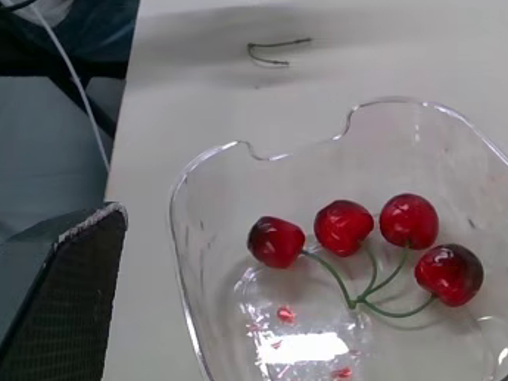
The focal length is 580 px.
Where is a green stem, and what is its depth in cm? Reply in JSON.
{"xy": [307, 253], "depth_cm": 31.6}
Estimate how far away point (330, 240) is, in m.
0.31
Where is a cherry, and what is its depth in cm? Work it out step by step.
Position in the image: (343, 224)
Opposite edges: (320, 210), (363, 241)
Span in pixels = sqrt((363 - 320)^2 + (241 - 210)^2) = 53 px
Real span ≈ 2.9 cm
Depth = focal length * real span / span in pixels = 580 * 2.9 / 53 = 31.7 cm
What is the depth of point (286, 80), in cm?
43.9
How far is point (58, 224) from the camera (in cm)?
8.2
